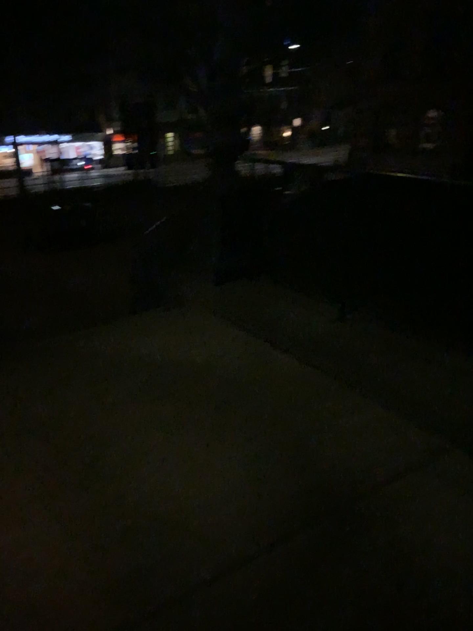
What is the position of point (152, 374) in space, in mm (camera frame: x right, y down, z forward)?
(-519, 414, 3291)

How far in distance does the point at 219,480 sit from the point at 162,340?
5.39ft

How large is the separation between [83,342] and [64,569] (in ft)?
6.91

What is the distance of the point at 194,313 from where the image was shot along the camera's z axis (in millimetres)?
4258

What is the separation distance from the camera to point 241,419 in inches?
110

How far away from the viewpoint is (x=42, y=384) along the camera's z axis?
317 cm

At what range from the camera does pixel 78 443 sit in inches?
102

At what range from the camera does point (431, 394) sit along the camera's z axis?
9.07 ft

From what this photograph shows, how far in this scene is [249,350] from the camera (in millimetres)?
3604

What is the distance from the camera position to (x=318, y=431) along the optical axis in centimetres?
267

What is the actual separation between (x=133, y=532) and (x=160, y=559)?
18 cm

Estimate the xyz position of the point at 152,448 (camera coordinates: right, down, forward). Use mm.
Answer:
(-400, 676, 2535)

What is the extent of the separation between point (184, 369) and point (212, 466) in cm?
102

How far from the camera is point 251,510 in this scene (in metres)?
2.14

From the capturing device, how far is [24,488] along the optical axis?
2270 millimetres

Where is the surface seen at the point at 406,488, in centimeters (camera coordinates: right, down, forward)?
(73, 77, 226)
